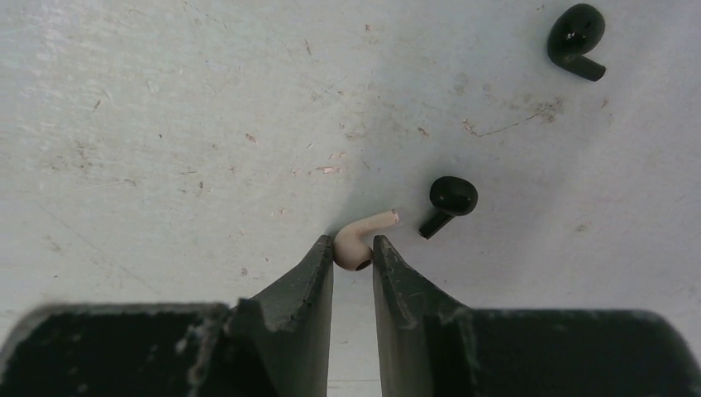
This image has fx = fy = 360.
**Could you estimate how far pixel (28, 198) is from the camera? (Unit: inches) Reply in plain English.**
Pixel (28, 198) lies at roughly 4.7 inches from the camera.

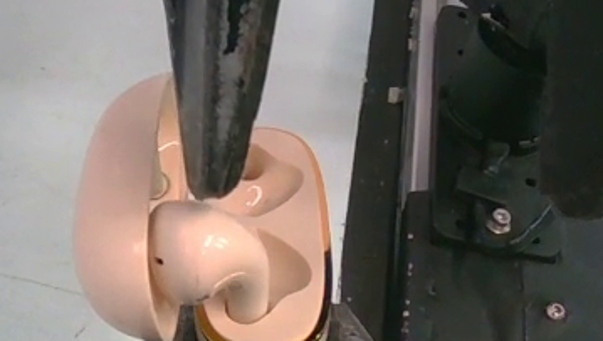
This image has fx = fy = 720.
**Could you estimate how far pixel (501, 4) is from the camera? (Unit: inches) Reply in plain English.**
Pixel (501, 4) lies at roughly 13.8 inches from the camera.

